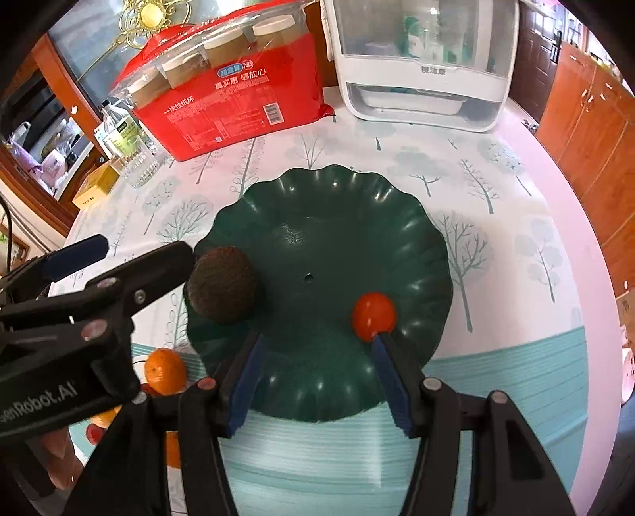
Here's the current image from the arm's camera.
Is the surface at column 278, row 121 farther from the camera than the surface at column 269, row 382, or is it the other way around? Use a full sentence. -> Ranking the surface at column 278, row 121 and the surface at column 269, row 382 by depth, the farther comes out as the surface at column 278, row 121.
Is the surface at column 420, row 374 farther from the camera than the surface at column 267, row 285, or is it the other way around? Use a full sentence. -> Ranking the surface at column 420, row 374 and the surface at column 267, row 285 by depth, the farther comes out as the surface at column 267, row 285.
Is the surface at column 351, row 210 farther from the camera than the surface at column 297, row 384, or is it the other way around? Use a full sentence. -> Ranking the surface at column 351, row 210 and the surface at column 297, row 384 by depth, the farther comes out as the surface at column 351, row 210.
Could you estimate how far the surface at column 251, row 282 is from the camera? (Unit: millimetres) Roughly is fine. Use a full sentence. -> The surface at column 251, row 282 lies at roughly 188 millimeters from the camera.
